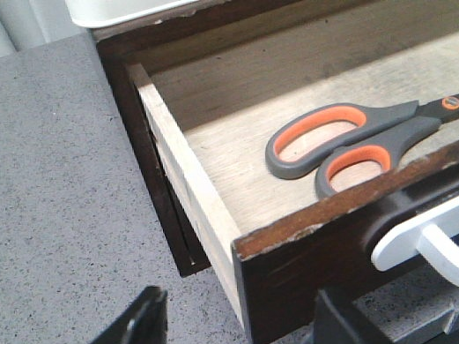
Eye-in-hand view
- After a horizontal flip of this photo, the gripper would be on which side of the scissors at pixel (383, 132): right or left?
Options: right | left
- right
- If an object sitting exactly at the photo's centre swapped places with the white handle at pixel (425, 234), which way would that object move, right or left?
Options: left | right
- right
- Dragging both straight at the camera, does the scissors at pixel (383, 132) reach it before the white handle at pixel (425, 234)?
Options: yes | no
- no
- If the gripper moved sideways into the white handle at pixel (425, 234), which side of the gripper, left or right, would trail behind the contact, as the camera sees it?
Options: left | right
- left
